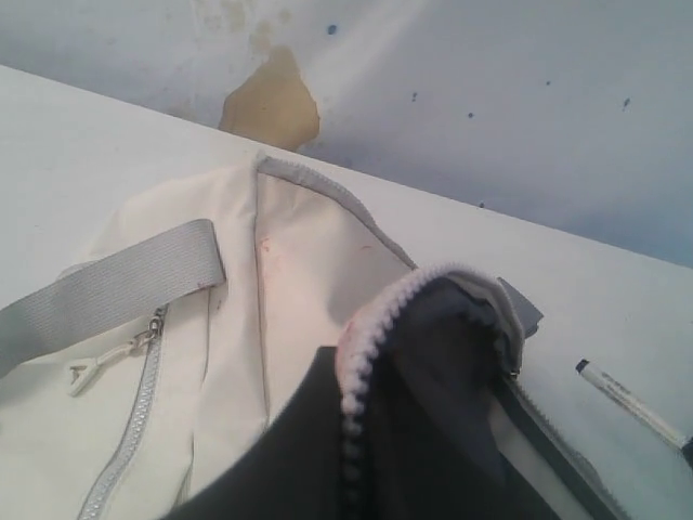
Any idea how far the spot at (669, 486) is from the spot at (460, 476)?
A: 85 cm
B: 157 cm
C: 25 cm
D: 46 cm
D
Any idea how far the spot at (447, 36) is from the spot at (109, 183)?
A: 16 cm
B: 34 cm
B
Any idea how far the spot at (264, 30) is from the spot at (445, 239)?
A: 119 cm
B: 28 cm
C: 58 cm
B
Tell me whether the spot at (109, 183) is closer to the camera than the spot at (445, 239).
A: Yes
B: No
A
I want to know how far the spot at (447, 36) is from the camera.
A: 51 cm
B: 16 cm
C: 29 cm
A
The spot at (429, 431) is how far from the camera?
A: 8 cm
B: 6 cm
A
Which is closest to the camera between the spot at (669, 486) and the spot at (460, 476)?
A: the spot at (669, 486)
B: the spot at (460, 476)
B
